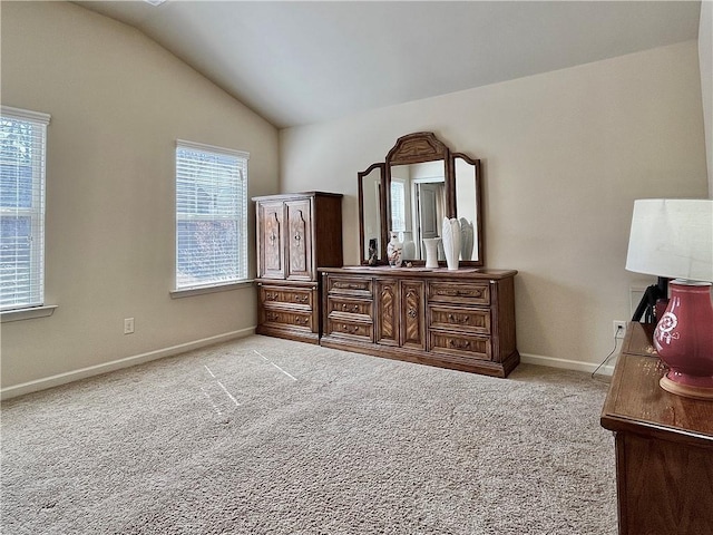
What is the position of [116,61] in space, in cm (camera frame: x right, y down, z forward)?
(-205, -176, 344)

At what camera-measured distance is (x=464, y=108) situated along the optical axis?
12.0 ft

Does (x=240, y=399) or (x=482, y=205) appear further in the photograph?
(x=482, y=205)

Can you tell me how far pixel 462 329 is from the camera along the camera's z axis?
3279 millimetres

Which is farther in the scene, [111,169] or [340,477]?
[111,169]

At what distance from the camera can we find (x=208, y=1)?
3.18m

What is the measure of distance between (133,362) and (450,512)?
3.09 metres

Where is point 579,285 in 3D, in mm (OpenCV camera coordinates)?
(1778, 146, 3201)

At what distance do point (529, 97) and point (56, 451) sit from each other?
4.02 meters

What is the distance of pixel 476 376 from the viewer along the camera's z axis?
314 centimetres

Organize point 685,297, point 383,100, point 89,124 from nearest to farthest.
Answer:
point 685,297 → point 89,124 → point 383,100

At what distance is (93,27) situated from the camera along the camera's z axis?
3289 millimetres

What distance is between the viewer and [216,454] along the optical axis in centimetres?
204

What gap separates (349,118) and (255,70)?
3.45 feet

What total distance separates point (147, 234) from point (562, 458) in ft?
11.8

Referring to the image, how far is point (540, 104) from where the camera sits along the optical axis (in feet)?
10.8

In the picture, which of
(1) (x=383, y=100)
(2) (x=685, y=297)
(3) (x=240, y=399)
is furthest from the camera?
(1) (x=383, y=100)

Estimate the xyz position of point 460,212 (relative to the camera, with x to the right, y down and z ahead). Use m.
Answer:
(0.95, -0.50, 3.68)

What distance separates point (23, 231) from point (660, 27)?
4660mm

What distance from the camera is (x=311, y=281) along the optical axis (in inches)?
165

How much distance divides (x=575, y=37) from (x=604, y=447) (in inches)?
107

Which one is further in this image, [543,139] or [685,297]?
[543,139]

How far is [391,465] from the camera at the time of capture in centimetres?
190
